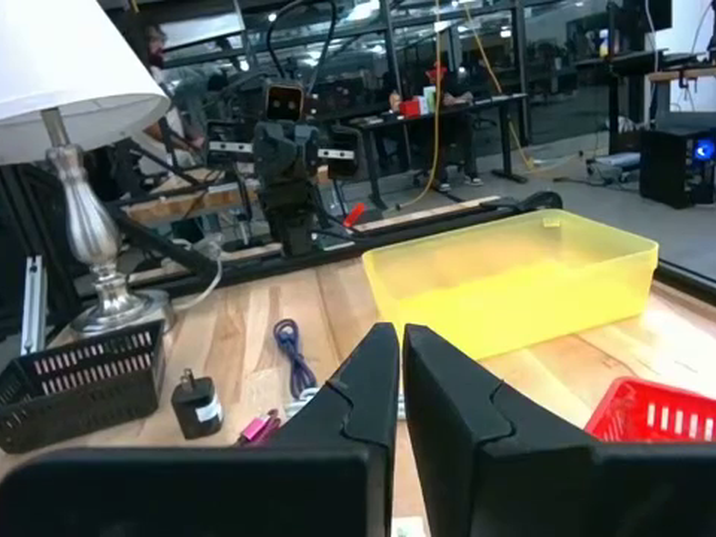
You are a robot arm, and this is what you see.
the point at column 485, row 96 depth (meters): 4.5
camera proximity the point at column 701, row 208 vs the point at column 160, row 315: point at column 160, row 315
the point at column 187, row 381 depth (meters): 0.4
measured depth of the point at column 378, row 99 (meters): 4.4
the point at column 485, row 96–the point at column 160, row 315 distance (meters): 4.5
